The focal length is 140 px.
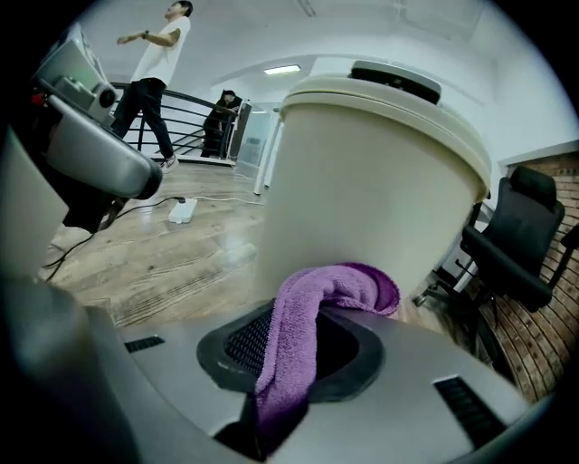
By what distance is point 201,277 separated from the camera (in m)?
0.317

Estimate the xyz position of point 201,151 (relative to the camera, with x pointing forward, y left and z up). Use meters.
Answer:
(2.053, 1.670, 1.513)

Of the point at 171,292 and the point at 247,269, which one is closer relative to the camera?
the point at 171,292

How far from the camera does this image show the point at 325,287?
85 mm

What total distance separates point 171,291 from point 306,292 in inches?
13.79

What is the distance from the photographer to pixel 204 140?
6.544 feet

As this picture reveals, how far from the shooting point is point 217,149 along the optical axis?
85.27 inches

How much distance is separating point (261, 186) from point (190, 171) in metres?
0.903

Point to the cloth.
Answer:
(294, 354)

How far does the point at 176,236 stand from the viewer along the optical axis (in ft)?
1.334

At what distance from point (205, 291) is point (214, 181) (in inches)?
46.63

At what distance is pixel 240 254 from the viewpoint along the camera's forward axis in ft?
1.484

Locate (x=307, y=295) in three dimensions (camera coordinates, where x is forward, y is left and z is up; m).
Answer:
(0.081, -0.010, -0.039)

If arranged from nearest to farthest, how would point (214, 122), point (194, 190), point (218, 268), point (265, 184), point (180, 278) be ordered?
point (180, 278) < point (218, 268) < point (194, 190) < point (265, 184) < point (214, 122)

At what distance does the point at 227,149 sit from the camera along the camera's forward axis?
226.0cm

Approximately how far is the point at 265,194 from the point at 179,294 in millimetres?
1167

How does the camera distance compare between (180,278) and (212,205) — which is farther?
(212,205)

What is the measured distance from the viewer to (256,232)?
612mm
